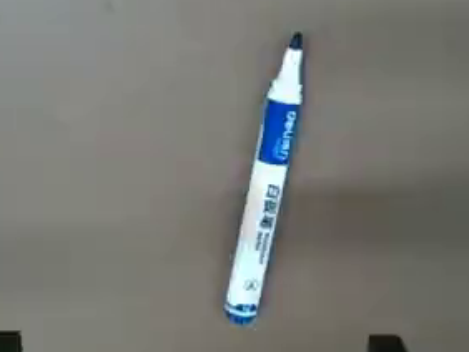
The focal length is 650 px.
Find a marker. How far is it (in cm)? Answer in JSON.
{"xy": [286, 88], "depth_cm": 27.8}
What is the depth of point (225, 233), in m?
0.304
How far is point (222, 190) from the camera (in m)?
0.300
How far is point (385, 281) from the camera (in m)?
0.304
